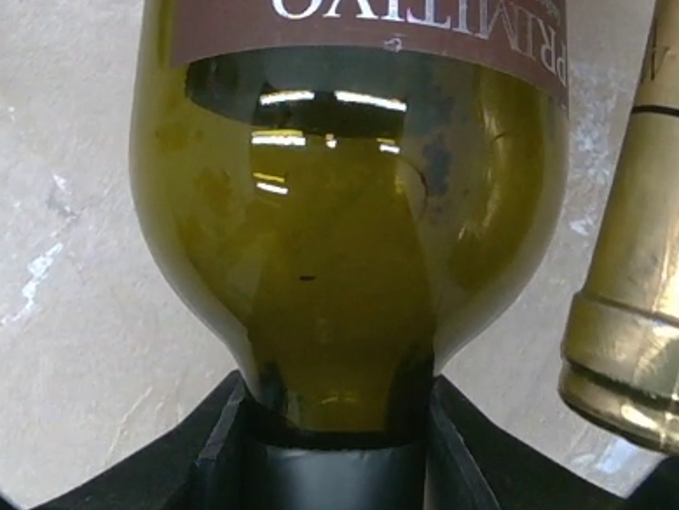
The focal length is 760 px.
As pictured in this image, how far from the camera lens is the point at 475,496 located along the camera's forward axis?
0.09 m

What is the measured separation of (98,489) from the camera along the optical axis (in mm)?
85

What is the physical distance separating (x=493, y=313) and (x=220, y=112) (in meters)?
0.05

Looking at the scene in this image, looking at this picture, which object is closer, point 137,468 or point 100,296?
point 137,468

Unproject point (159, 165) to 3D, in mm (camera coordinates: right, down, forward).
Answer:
(-26, -13, 111)

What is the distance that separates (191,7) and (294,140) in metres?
0.03

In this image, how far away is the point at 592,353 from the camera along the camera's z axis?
108mm

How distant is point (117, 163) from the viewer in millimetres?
239

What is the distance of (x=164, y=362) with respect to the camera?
23.9cm

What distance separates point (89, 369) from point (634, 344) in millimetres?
181

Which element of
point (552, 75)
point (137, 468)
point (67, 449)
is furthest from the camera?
point (67, 449)

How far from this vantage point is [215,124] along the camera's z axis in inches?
4.10

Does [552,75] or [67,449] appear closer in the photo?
[552,75]

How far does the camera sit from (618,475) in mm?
235

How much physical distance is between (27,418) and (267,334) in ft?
0.53

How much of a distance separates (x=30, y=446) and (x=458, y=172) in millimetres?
190

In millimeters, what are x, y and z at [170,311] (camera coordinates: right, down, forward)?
(-53, 17, 239)

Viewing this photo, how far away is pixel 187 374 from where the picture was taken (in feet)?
0.78

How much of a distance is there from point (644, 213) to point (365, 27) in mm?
46

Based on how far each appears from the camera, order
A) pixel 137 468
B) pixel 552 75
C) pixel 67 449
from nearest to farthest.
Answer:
pixel 137 468
pixel 552 75
pixel 67 449

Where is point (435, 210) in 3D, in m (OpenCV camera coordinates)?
(0.013, -0.006, 0.103)

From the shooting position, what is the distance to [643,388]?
10.4 centimetres

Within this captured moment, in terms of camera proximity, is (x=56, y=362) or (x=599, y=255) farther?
(x=56, y=362)
